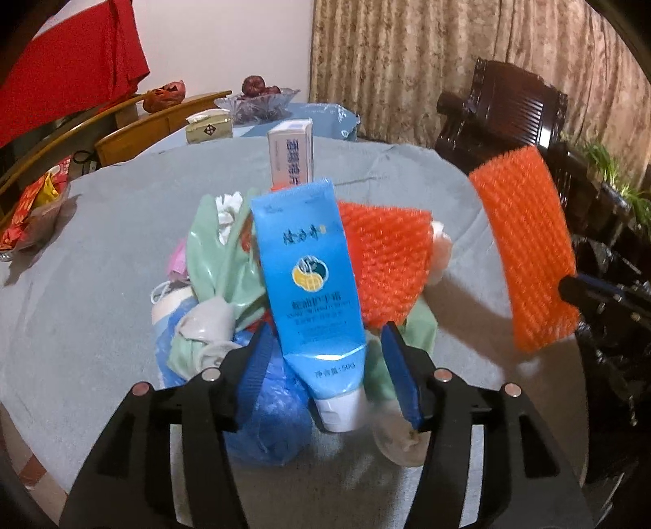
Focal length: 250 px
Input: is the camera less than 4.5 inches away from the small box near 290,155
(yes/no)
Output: No
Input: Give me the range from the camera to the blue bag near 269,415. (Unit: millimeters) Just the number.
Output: 94
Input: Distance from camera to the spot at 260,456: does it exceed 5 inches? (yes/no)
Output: No
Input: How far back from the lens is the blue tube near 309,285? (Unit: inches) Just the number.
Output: 4.9
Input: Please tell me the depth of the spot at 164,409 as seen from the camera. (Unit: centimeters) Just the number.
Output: 5.9
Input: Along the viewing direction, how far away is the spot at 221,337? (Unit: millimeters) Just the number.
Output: 106
